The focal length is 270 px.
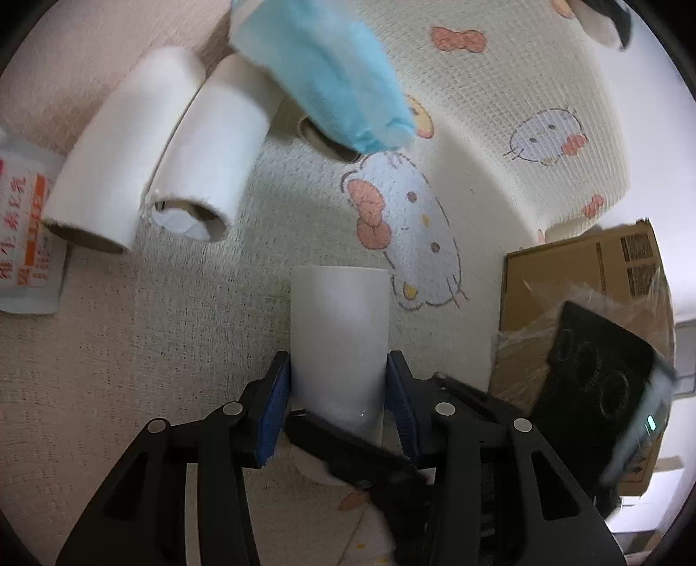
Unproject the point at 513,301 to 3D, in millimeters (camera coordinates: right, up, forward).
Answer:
(167, -10, 225)

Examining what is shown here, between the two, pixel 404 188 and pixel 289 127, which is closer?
pixel 289 127

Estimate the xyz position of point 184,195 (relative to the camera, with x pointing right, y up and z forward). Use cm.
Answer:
(-5.0, 3.0, 7.1)

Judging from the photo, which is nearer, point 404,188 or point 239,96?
point 239,96

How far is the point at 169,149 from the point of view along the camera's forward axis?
0.245ft

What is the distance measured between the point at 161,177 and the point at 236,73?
0.200 feet

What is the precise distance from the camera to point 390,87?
7.0cm

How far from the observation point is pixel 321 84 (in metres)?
0.068

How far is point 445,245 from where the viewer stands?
19.6cm

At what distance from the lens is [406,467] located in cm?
7.7

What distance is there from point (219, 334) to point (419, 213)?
6.04 inches

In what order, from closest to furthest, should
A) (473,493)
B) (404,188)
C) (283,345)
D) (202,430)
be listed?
1. (473,493)
2. (202,430)
3. (283,345)
4. (404,188)

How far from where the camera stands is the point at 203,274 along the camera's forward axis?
107 millimetres

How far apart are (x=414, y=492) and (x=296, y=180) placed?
0.506ft

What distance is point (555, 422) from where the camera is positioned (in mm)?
102

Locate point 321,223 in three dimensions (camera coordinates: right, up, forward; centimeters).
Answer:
(-1.1, 3.7, 14.1)

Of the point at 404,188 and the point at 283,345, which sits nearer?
the point at 283,345

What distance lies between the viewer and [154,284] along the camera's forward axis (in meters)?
0.094

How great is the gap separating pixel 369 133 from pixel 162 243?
9.8 centimetres

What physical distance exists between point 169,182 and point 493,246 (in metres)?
0.272

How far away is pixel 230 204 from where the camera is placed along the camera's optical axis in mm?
85

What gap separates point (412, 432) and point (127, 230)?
0.380 feet

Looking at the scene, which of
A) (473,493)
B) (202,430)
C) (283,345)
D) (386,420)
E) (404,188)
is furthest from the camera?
(404,188)
